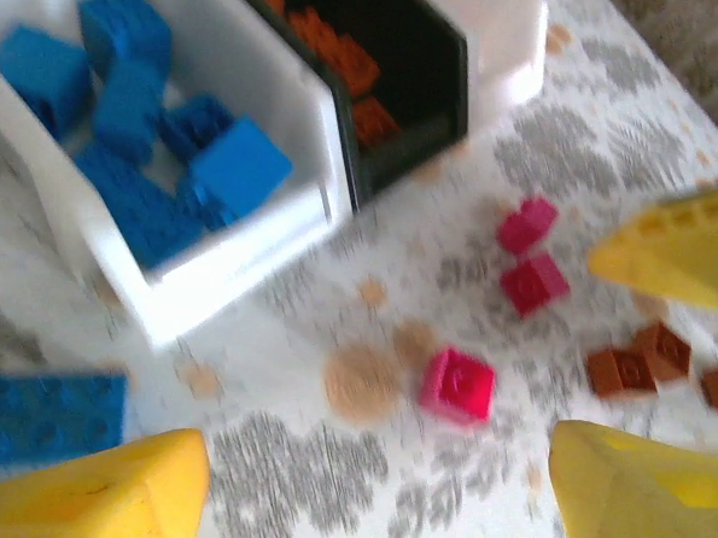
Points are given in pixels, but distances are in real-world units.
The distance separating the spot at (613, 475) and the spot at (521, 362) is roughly 23.1 centimetres.
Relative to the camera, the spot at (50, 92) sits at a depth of 21.5 centimetres.
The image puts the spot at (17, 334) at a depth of 19.6 centimetres.
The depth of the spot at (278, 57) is 21.9 centimetres.
